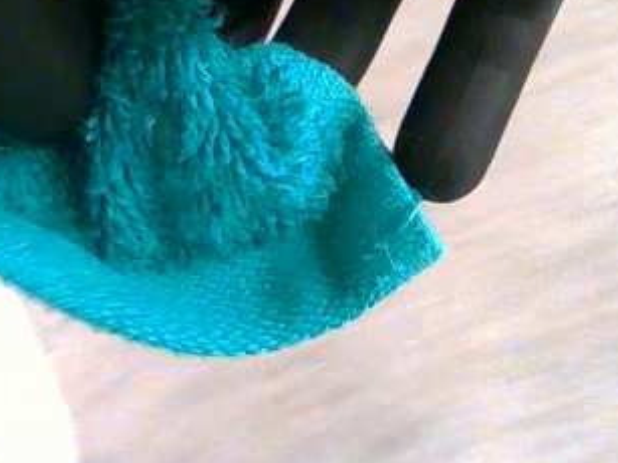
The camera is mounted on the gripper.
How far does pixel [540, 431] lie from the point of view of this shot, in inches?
25.7
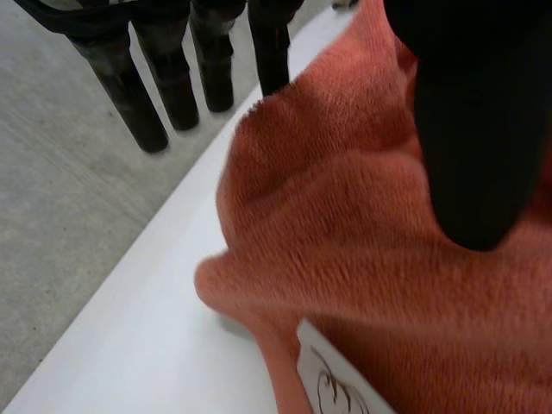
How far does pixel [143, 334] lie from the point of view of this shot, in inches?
11.0
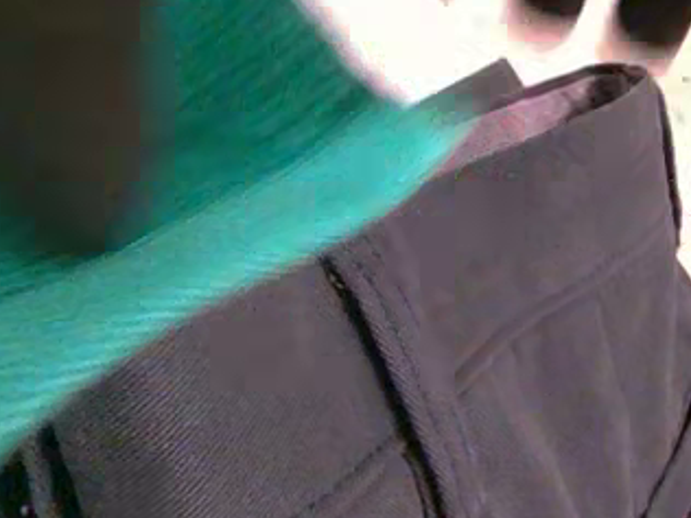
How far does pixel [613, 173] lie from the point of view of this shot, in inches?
7.9
